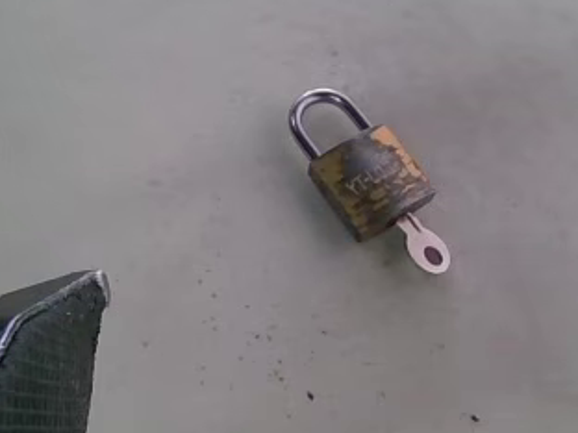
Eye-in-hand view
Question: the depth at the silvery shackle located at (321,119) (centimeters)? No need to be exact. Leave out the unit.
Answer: 20

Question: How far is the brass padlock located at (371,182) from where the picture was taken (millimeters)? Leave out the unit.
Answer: 180

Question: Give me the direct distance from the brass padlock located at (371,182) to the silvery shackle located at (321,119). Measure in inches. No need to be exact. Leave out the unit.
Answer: 1

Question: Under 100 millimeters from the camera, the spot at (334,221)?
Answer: No

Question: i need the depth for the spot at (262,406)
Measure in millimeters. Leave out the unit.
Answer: 164

